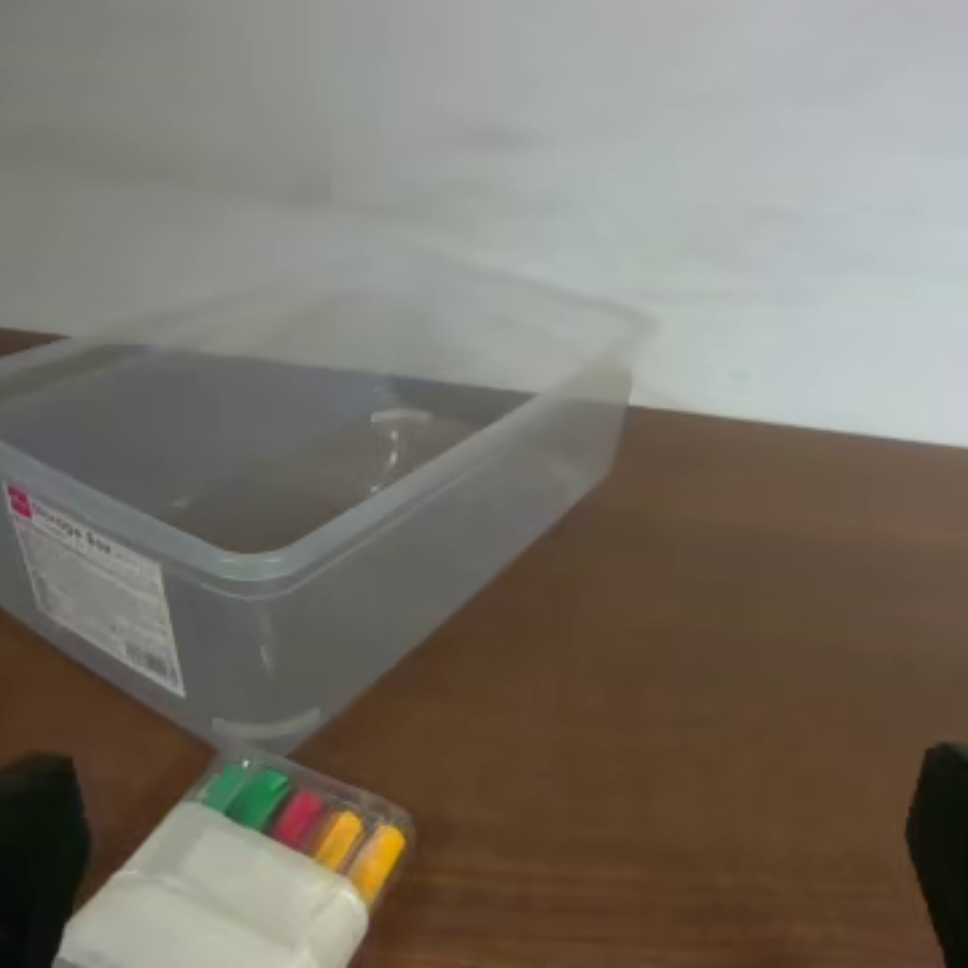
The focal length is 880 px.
Q: Suppose a half-photo thumbnail must include the white label @ (92, 576). Which half, right or left, should it show?
A: left
Q: If a tag for the gripper must sit beside it facing the white label @ (92, 576), should it go on the gripper's right or left side?
A: left
